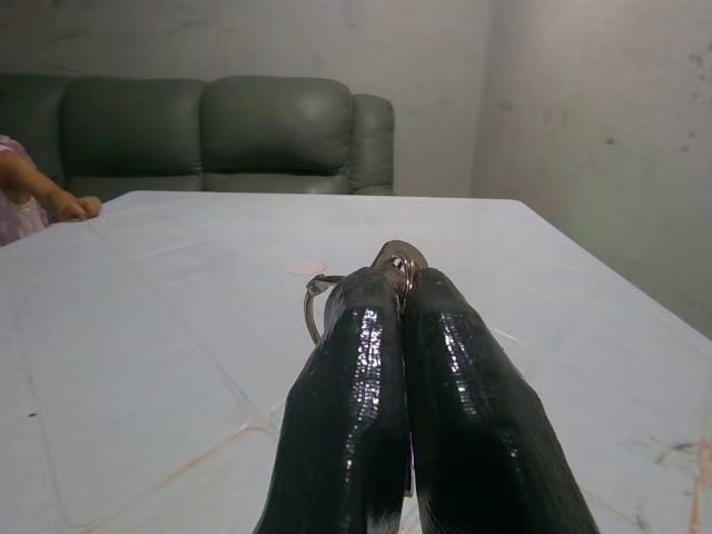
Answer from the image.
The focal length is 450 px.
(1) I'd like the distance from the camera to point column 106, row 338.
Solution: About 37.6 centimeters.
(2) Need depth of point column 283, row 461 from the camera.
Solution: About 5.9 centimeters.
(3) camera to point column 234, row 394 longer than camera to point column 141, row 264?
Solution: No.
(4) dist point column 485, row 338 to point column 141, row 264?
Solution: About 53.8 centimeters.
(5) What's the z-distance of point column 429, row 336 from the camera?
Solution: About 7.1 centimeters.
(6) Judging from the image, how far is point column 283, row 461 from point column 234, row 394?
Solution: About 27.7 centimeters.
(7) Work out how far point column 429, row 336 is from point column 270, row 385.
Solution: About 27.9 centimeters.
